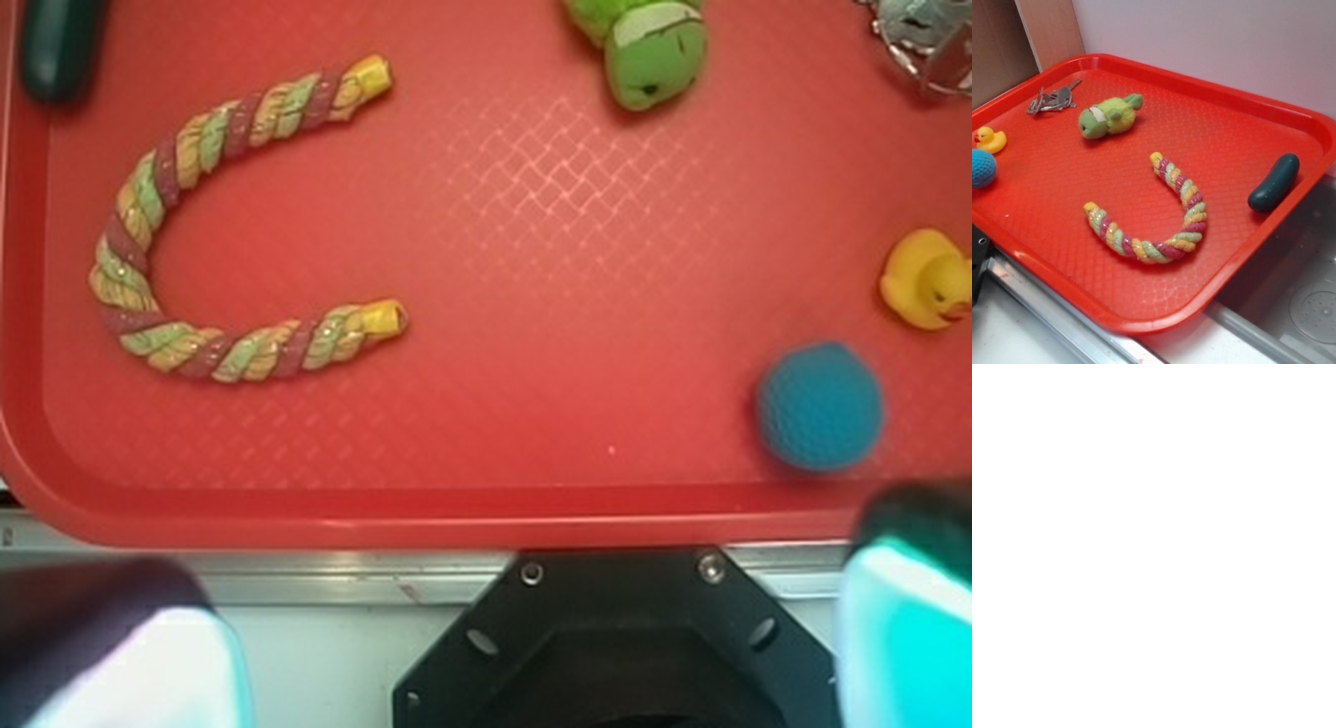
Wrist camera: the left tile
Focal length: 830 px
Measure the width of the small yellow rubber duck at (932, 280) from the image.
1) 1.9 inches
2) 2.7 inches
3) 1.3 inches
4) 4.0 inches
3)
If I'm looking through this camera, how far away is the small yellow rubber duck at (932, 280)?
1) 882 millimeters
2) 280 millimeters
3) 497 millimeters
2)
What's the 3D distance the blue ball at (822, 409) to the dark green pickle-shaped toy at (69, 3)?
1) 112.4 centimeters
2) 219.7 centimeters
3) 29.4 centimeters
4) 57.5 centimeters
3)
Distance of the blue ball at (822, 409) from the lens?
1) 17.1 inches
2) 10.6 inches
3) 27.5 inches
2)
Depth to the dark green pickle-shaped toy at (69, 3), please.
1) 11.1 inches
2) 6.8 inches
1)
